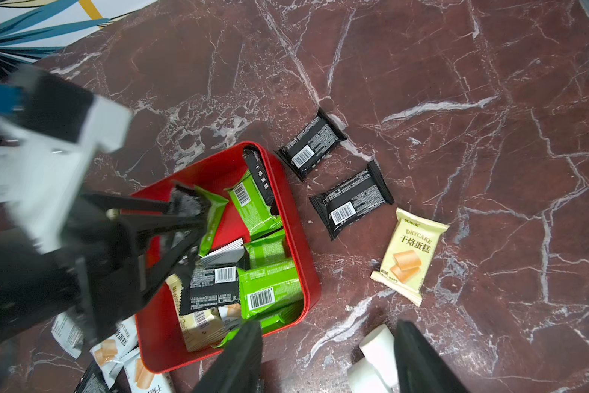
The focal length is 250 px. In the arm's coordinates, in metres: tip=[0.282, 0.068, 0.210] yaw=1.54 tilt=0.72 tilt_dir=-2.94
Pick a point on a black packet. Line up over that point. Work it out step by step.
Black packet: pixel (351, 199)
Where the gripper would land: (361, 281)
Offset right in the picture ~ -0.010 m
Offset up in the picture ~ 0.085 m
Picture right, in the arm's axes = (cos(yaw), sin(yaw)) = (cos(1.54), sin(1.54)) = (0.031, 1.000)
Picture up, in the arm's axes = (-sin(yaw), cos(yaw)) = (-1.000, 0.031)
Move = offset right * picture right + offset up * picture up = -0.010 * (0.031, 1.000) + 0.085 * (-1.000, 0.031) = (-0.085, -0.007) m
Goal = tip + move = (0.282, 0.068) + (-0.085, -0.007) = (0.197, 0.061) m
Length of the move = sqrt((-0.085)**2 + (-0.007)**2) = 0.085 m
Already lined up (within 0.02 m)? 0.085 >= 0.02, so no
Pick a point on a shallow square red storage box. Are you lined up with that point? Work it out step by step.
Shallow square red storage box: pixel (216, 173)
Where the gripper would land: (361, 281)
Offset right in the picture ~ -0.179 m
Offset up in the picture ~ 0.119 m
Picture right, in the arm's axes = (cos(yaw), sin(yaw)) = (cos(1.54), sin(1.54)) = (0.031, 1.000)
Picture up, in the arm's axes = (-sin(yaw), cos(yaw)) = (-1.000, 0.031)
Move = offset right * picture right + offset up * picture up = -0.179 * (0.031, 1.000) + 0.119 * (-1.000, 0.031) = (-0.125, -0.175) m
Goal = tip + move = (0.282, 0.068) + (-0.125, -0.175) = (0.157, -0.107) m
Length of the move = sqrt((-0.125)**2 + (-0.175)**2) = 0.215 m
Lined up (within 0.02 m)? 0.215 >= 0.02, so no
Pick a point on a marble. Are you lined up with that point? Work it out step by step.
Marble: pixel (459, 66)
Where the gripper would land: (361, 281)
Offset right in the picture ~ 0.122 m
Offset up in the picture ~ 0.235 m
Picture right, in the arm's axes = (cos(yaw), sin(yaw)) = (cos(1.54), sin(1.54)) = (0.031, 1.000)
Picture up, in the arm's axes = (-sin(yaw), cos(yaw)) = (-1.000, 0.031)
Move = offset right * picture right + offset up * picture up = 0.122 * (0.031, 1.000) + 0.235 * (-1.000, 0.031) = (-0.231, 0.129) m
Goal = tip + move = (0.282, 0.068) + (-0.231, 0.129) = (0.051, 0.197) m
Length of the move = sqrt((-0.231)**2 + 0.129**2) = 0.265 m
Lined up (within 0.02 m)? 0.265 >= 0.02, so no
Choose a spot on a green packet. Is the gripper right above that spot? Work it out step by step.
Green packet: pixel (246, 196)
Where the gripper would land: (361, 281)
Offset right in the picture ~ -0.137 m
Offset up in the picture ~ 0.091 m
Picture right, in the arm's axes = (cos(yaw), sin(yaw)) = (cos(1.54), sin(1.54)) = (0.031, 1.000)
Picture up, in the arm's axes = (-sin(yaw), cos(yaw)) = (-1.000, 0.031)
Move = offset right * picture right + offset up * picture up = -0.137 * (0.031, 1.000) + 0.091 * (-1.000, 0.031) = (-0.095, -0.134) m
Goal = tip + move = (0.282, 0.068) + (-0.095, -0.134) = (0.187, -0.066) m
Length of the move = sqrt((-0.095)**2 + (-0.134)**2) = 0.164 m
Lined up (within 0.02 m)? 0.164 >= 0.02, so no
